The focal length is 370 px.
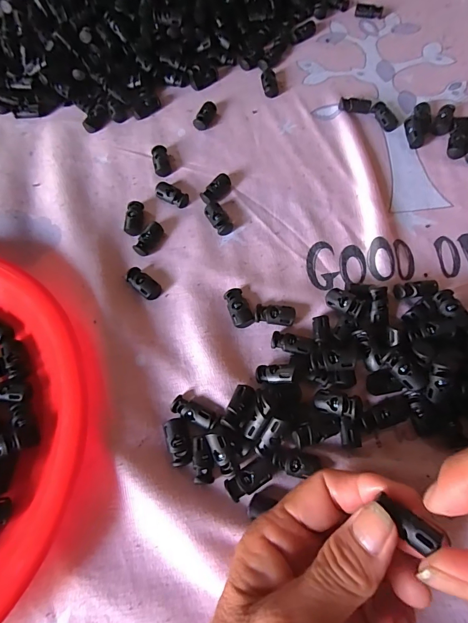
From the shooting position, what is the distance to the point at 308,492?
181 millimetres

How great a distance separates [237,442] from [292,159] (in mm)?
235

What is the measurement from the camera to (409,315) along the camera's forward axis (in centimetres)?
24.4

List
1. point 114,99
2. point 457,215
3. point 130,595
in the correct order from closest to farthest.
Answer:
point 130,595
point 457,215
point 114,99

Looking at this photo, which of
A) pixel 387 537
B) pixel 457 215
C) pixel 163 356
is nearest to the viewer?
pixel 387 537

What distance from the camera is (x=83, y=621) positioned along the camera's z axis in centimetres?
19.6

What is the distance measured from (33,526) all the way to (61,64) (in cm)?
37.6

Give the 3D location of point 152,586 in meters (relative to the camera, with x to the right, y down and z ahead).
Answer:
(-0.044, 0.149, 0.201)

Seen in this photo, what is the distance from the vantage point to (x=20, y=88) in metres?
0.35

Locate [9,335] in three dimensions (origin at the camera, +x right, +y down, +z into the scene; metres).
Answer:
(-0.156, 0.016, 0.258)

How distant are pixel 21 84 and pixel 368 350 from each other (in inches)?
15.13

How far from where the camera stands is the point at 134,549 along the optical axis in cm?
20.9

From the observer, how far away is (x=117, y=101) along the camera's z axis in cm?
34.6

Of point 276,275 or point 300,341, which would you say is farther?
point 276,275

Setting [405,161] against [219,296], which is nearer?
[219,296]

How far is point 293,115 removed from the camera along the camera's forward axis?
1.102 ft

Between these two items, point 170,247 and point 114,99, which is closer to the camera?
point 170,247

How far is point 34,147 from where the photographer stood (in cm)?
33.8

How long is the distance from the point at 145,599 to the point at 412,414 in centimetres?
18.2

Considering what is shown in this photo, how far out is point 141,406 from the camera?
235mm

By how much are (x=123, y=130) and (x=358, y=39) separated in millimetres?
252

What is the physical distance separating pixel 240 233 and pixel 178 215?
0.05 m

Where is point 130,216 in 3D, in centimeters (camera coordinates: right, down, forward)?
(-8.2, -7.5, 29.2)
